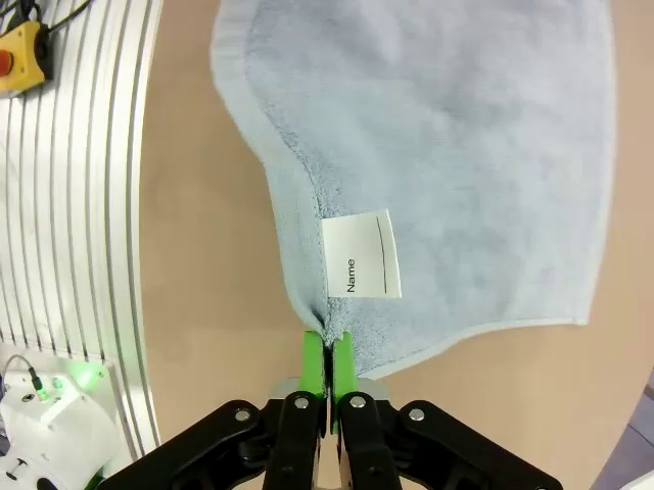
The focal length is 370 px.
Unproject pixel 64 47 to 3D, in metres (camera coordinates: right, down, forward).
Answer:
(-0.330, -0.258, 0.324)

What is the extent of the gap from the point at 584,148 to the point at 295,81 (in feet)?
0.815

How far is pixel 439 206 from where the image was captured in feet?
0.793

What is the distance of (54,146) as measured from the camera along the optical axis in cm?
35.4

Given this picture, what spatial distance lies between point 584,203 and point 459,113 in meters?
0.151

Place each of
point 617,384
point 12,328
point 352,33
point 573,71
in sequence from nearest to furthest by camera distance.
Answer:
point 352,33, point 573,71, point 617,384, point 12,328

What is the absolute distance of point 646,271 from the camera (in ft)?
0.971

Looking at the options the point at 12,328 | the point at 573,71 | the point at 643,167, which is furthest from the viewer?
the point at 12,328

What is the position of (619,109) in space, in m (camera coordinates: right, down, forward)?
(0.276, -0.136, 0.252)

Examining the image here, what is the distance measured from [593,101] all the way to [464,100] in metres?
0.147

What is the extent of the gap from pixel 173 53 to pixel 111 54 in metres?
0.202

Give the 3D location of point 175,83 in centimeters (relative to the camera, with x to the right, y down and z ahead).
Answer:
(-10.9, -12.1, 22.8)

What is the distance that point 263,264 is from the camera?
0.265 metres

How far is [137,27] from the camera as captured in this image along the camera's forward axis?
13.00 inches

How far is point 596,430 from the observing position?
34.6 cm

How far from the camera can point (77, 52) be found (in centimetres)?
32.8

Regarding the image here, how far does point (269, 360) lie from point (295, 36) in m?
0.236

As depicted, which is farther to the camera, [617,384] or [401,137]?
[617,384]

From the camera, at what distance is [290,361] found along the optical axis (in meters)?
0.284

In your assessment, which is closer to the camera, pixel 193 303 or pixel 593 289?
pixel 193 303

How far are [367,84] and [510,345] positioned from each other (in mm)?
249

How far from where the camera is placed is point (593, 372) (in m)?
0.319

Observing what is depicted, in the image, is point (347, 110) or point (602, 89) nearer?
point (347, 110)
